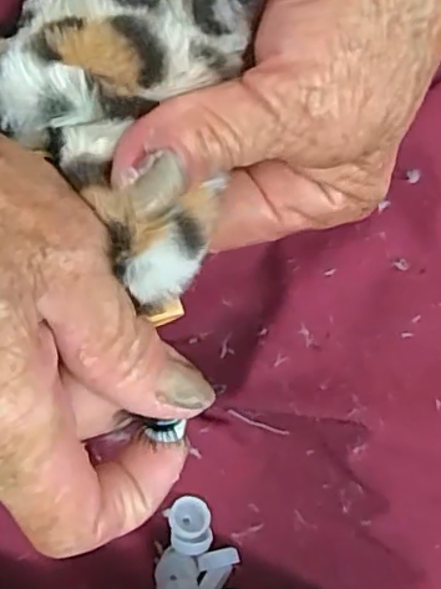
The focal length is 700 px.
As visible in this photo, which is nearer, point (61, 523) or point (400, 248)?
point (61, 523)

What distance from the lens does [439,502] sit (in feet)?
0.80

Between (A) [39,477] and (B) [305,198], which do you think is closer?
(A) [39,477]

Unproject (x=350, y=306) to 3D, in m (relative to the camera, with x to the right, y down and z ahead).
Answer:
(0.050, 0.005, 0.266)

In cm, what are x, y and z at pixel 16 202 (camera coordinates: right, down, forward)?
(-4.5, -2.0, 15.8)

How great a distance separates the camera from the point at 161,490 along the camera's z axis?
0.622 feet

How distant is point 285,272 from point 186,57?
0.378ft

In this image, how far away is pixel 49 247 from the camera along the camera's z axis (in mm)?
157

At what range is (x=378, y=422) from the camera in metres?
0.24

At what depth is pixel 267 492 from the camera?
290 millimetres

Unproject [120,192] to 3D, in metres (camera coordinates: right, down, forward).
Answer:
(-0.023, -0.024, 0.166)

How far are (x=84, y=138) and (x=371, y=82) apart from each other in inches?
2.77

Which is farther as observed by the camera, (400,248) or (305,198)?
(400,248)

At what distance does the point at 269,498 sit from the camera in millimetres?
289

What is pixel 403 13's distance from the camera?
16.1cm

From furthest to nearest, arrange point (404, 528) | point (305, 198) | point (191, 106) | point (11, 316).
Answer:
point (404, 528)
point (305, 198)
point (191, 106)
point (11, 316)

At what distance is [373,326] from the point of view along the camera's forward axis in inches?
10.42

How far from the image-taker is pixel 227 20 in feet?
0.55

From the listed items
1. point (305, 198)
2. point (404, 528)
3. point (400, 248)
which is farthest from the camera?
point (400, 248)

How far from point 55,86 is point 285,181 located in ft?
0.21

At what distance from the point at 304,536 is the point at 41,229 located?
0.589 feet

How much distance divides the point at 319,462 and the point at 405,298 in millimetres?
71

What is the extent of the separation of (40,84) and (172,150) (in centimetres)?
3.5
